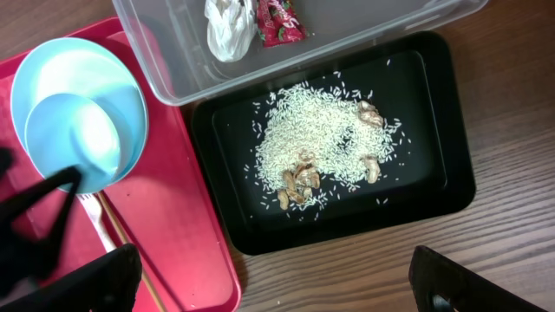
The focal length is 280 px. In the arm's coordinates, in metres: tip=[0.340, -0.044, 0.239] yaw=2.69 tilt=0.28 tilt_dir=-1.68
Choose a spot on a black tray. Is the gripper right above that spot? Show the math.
Black tray: at (414, 98)
Spot straight below the gripper: (295, 150)
Offset right in the image ≈ 0.130 m
Offset up in the image ≈ 0.062 m
Image right, in the arm's axes = (cos(yaw), sin(yaw)) = (cos(2.69), sin(2.69)) = (-0.900, 0.436)
Image up, in the arm's axes = (-sin(yaw), cos(yaw)) = (-0.436, -0.900)
Move = offset right × image right + offset up × image up = 0.130 × (-0.900, 0.436) + 0.062 × (-0.436, -0.900) = (-0.144, 0.001) m
Goal = tip + move = (0.340, -0.044) + (-0.144, 0.001) = (0.196, -0.043) m
Distance to move = √((-0.144)² + 0.001²) = 0.144 m
Lined up (within 0.02 m)? 0.144 ≥ 0.02, so no
